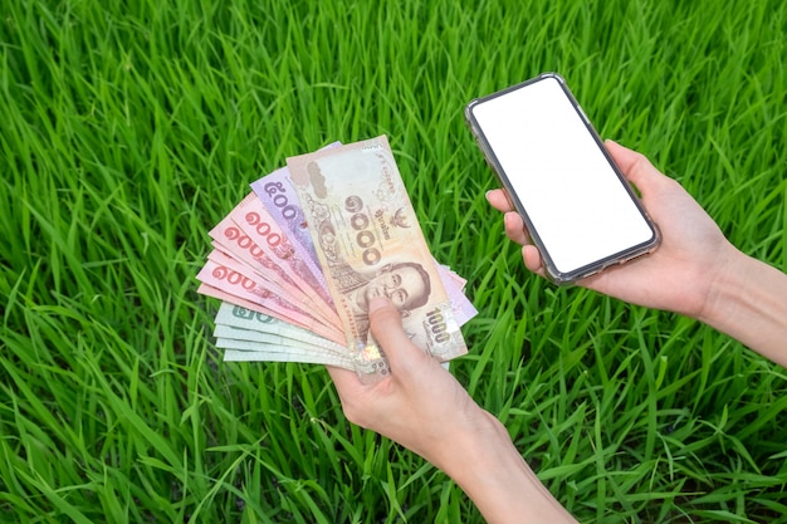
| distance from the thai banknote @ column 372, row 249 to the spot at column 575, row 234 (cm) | 13.2 |
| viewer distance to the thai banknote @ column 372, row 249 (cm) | 66.5 |
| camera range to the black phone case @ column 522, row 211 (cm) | 64.2 |
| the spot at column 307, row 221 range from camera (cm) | 66.2 |
